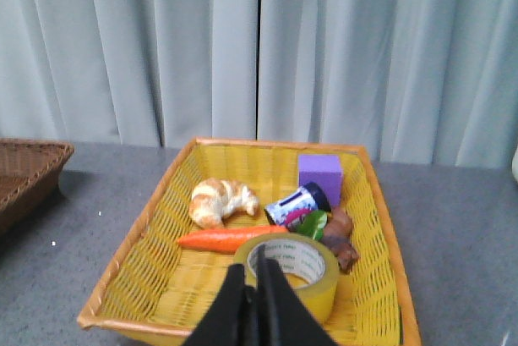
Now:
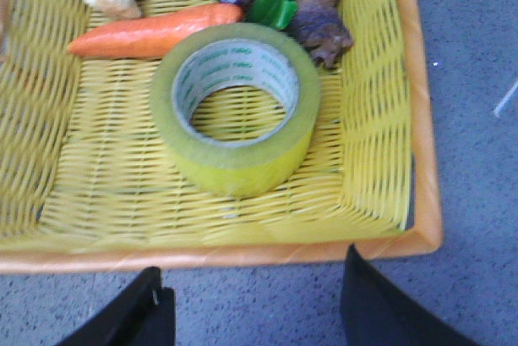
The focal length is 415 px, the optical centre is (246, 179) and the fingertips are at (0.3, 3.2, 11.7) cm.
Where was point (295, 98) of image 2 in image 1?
[322, 271]
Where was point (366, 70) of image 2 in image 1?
[368, 269]
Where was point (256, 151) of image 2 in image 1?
[299, 292]
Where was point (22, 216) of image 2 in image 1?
[134, 321]
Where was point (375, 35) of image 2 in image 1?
[372, 250]
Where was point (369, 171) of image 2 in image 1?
[373, 324]
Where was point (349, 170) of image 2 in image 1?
[360, 326]
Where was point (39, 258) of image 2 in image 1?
[157, 326]
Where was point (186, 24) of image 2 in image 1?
[255, 232]
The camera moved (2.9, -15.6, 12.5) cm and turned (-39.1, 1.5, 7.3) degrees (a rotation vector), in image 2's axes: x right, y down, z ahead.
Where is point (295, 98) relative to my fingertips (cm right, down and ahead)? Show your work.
In image 1: (322, 271)
Lens distortion: small
Corrected for the turn = (322, 271) rotated by (39.1, -1.5, -7.3) degrees = (310, -39)
Parallax in y = -39 - 98 = -137 px
Pixels from centre = -39 - 179 = -218 px
Depth = (focal length * move down - pixels from centre * move ahead) / parallax = (415 * (-15.6) - (-218) * 12.5) / (-137) = (-6474 - (-2725)) / (-137) = -3749 / (-137) = 27.4 cm
Right of the camera = (x - centre x) * depth / focal length = (295 - 246) * 27.4 / 415 = 3.2 cm
Down from the camera = (y - centre y) * depth / focal length = (98 - 179) * 27.4 / 415 = -5.3 cm
From the fingertips = (right, down, depth) - fingertips = (3.2, -5.3, 27.4) - (0.3, 3.2, 11.7) = (2.9, -8.5, 15.7) cm
Between the fingers? no
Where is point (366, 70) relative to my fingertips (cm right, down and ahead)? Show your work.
In image 1: (368, 269)
Lens distortion: small
Corrected for the turn = (368, 269) rotated by (39.1, -1.5, -7.3) degrees = (360, -49)
Parallax in y = -49 - 70 = -119 px
Pixels from centre = -49 - 179 = -228 px
Depth = (focal length * move down - pixels from centre * move ahead) / parallax = (415 * (-15.6) - (-228) * 12.5) / (-119) = (-6474 - (-2850)) / (-119) = -3624 / (-119) = 30.5 cm
Right of the camera = (x - centre x) * depth / focal length = (366 - 246) * 30.5 / 415 = 8.8 cm
Down from the camera = (y - centre y) * depth / focal length = (70 - 179) * 30.5 / 415 = -8.0 cm
From the fingertips = (right, down, depth) - fingertips = (8.8, -8.0, 30.5) - (0.3, 3.2, 11.7) = (8.5, -11.2, 18.8) cm
Between the fingers? no
